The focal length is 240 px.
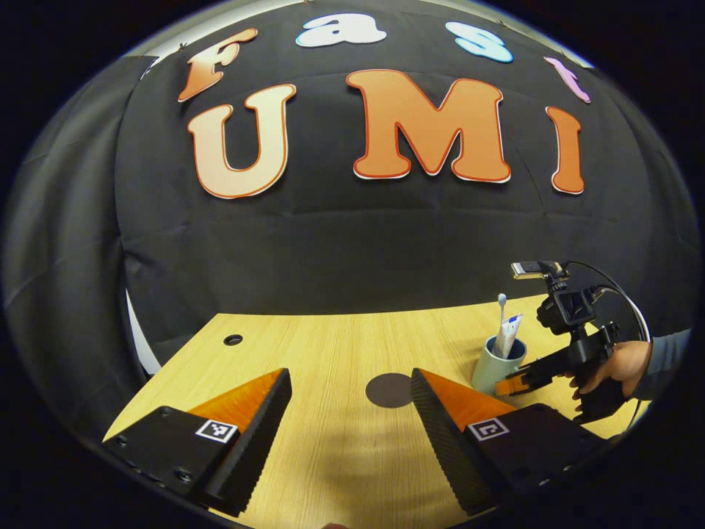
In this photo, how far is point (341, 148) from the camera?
46.0 cm

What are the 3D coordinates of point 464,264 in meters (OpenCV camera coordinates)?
(0.304, 0.000, 0.587)

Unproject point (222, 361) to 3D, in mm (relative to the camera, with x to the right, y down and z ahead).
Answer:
(-307, 259, 453)

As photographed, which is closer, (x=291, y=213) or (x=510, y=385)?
(x=510, y=385)

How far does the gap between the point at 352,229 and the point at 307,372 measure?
1.227ft

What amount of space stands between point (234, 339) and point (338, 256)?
37.7 cm

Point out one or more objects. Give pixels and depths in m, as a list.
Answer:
- coaster (388,389): 0.366 m
- cup (489,367): 0.299 m

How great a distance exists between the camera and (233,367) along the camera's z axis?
17.06 inches

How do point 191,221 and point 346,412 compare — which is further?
point 191,221

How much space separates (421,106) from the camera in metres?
0.398

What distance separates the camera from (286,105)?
1.334 feet

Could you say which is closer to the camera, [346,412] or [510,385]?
[510,385]

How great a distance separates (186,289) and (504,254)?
95.5cm

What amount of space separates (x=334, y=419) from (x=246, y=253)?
47.4 cm

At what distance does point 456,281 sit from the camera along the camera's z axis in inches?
23.97

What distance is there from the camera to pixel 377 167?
0.478 meters

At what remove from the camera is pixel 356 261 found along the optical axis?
1.887 feet

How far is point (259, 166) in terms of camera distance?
0.467 metres
